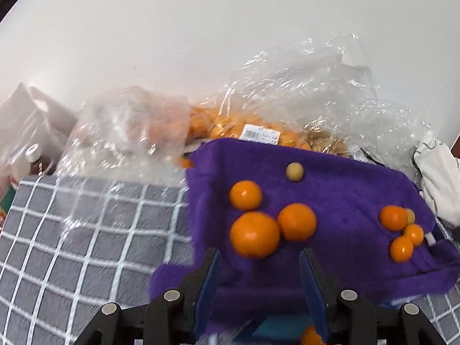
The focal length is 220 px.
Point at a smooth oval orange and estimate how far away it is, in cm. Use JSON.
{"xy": [298, 218], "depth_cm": 20.9}
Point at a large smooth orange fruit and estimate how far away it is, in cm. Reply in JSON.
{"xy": [254, 234], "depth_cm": 17.8}
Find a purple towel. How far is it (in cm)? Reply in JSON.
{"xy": [347, 193], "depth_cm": 30.1}
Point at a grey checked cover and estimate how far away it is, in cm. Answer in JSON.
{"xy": [79, 244], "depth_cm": 15.9}
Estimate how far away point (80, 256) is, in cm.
15.1
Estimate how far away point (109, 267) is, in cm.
15.3
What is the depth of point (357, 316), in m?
0.06
